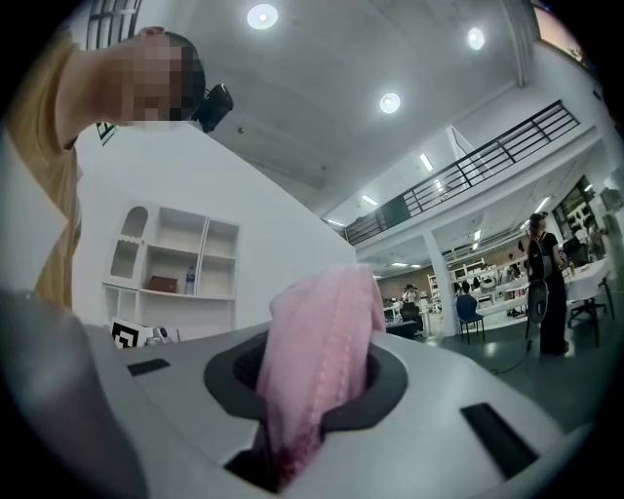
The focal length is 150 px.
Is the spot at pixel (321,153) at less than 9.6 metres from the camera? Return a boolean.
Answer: true
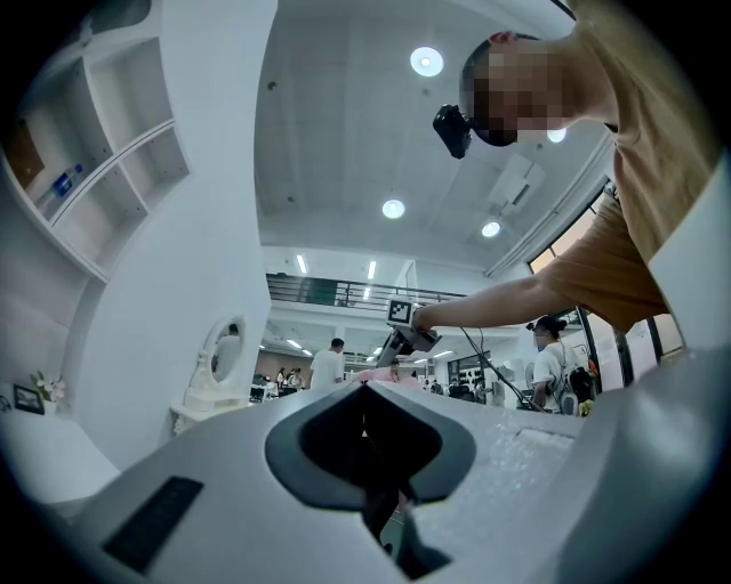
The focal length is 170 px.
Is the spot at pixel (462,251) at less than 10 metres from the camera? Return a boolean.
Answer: true
